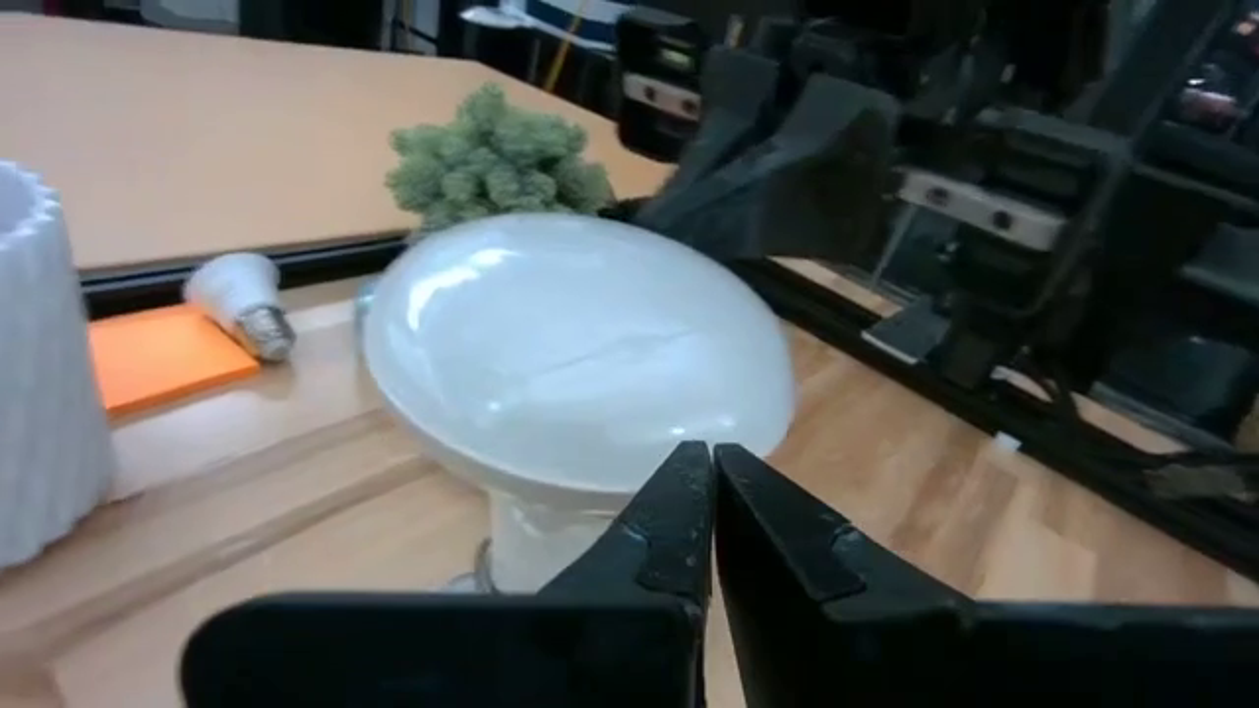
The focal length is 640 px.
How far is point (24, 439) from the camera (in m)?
0.210
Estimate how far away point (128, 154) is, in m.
0.549
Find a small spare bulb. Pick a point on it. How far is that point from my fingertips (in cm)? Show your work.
Where the fingertips would meet: at (694, 471), depth ≈ 11.0 cm
Small spare bulb: at (242, 301), depth ≈ 35.1 cm
Forward = object depth - fingertip depth = 35.1 - 11.0 = 24.1 cm
Right of the fingertips ≈ -22.8 cm
Down from the fingertips ≈ -5.2 cm
Total distance = √(forward² + right² + down²) = √(24.1² + (-22.8)² + (-5.2)²) = 33.6 cm
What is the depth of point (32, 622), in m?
0.216
